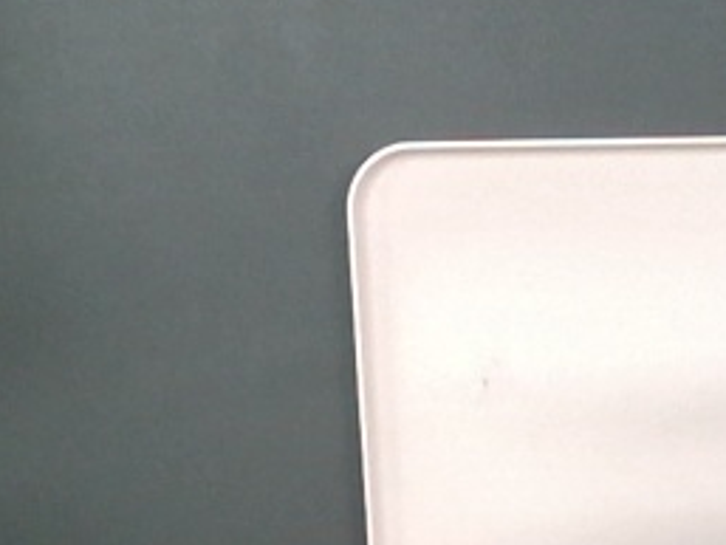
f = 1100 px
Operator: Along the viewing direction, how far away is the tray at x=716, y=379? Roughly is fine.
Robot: Roughly 56 cm.
